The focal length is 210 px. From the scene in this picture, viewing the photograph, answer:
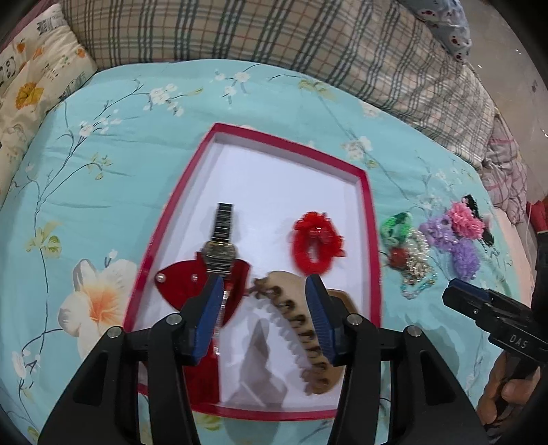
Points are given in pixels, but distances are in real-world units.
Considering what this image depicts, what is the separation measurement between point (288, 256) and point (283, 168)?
0.374 feet

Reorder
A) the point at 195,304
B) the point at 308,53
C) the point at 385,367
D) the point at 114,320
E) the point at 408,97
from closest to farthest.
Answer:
the point at 195,304
the point at 114,320
the point at 385,367
the point at 308,53
the point at 408,97

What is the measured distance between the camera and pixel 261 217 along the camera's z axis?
0.706ft

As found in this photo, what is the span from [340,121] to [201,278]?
32.5cm

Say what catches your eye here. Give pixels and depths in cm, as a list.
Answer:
- red hair clip (181,279): 15.9 cm
- turquoise floral sheet (120,136): 21.6 cm
- plaid pillow (274,45): 28.3 cm
- red scrunchie (315,245): 20.6 cm
- red-rimmed white tray (368,219): 22.8 cm
- metal watch (221,245): 17.5 cm

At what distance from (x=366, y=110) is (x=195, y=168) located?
365mm

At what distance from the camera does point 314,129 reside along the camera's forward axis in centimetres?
29.5

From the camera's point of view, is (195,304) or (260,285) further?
(260,285)

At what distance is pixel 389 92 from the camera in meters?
0.354

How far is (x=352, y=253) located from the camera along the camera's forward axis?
0.724ft

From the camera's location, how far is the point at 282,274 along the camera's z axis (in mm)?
167

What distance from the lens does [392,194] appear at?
0.298 m

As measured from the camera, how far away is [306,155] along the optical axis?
258mm

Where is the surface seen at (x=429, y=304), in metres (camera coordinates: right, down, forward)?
(0.228, 0.111, 0.209)

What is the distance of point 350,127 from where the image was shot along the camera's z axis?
1.054ft

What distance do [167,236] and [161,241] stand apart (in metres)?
0.010

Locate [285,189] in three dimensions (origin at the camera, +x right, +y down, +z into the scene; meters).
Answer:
(0.025, -0.040, 0.240)

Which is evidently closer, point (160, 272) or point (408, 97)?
point (160, 272)
